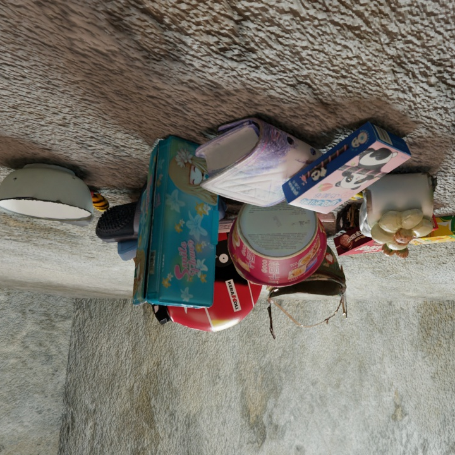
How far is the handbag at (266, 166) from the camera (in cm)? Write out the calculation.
Endpoints: (195, 152), (284, 196)
Physical span ≈ 13.5 cm
Apparent span = √((284 - 195)² + (196 - 152)²) = 99 px
Focal length ≈ 580 px
Depth = focal length · physical span / apparent span = 580 · 13.5 / 99 = 79.1 cm
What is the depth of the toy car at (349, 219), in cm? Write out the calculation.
Endpoints: (348, 203), (348, 230)
Physical span ≈ 5.3 cm
Apparent span = 230 - 203 = 27 px
Depth = focal length · physical span / apparent span = 580 · 5.3 / 27 = 113.9 cm
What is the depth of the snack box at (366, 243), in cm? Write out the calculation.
Endpoints: (334, 244), (437, 228)
Physical span ≈ 20.1 cm
Apparent span = √((437 - 334)² + (244 - 228)²) = 104 px
Depth = focal length · physical span / apparent span = 580 · 20.1 / 104 = 112.1 cm
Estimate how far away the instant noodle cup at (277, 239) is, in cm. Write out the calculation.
Endpoints: (228, 244), (327, 244)
Physical span ≈ 17.2 cm
Apparent span = 327 - 228 = 99 px
Depth = focal length · physical span / apparent span = 580 · 17.2 / 99 = 100.8 cm
